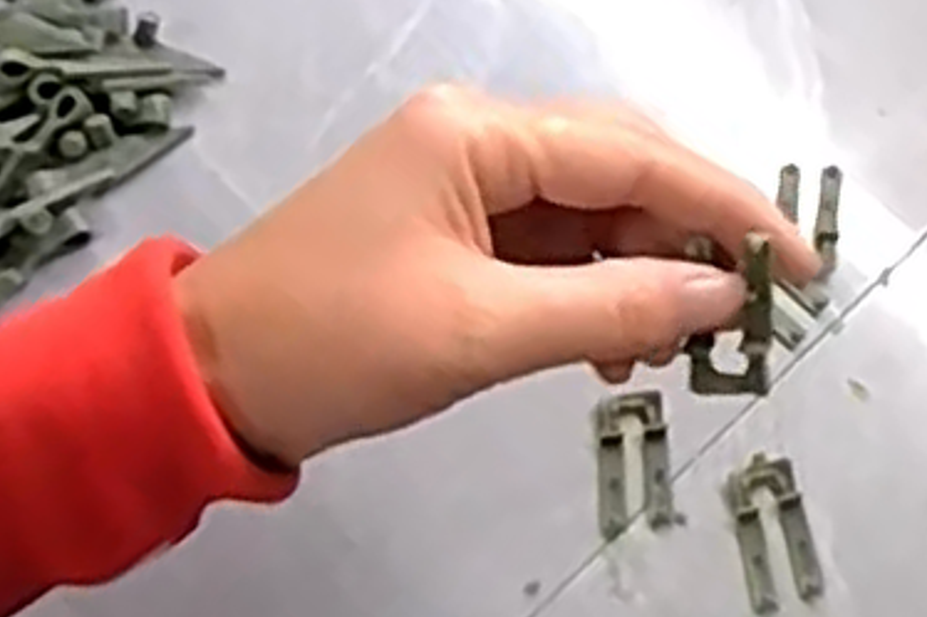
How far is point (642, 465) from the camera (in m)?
0.440
